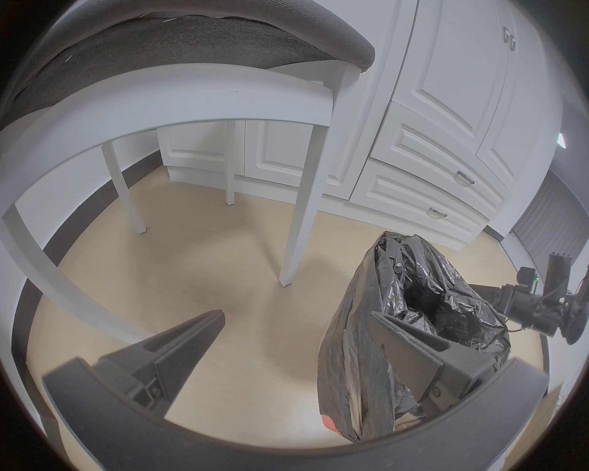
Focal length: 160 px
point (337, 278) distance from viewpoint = 17.0 inches
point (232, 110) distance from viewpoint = 3.3 inches
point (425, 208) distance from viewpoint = 20.9 inches
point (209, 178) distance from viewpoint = 23.4 inches
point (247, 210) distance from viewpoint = 22.1 inches
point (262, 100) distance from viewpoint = 3.6 inches
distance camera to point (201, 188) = 24.0 inches
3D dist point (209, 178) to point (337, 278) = 24.4 inches
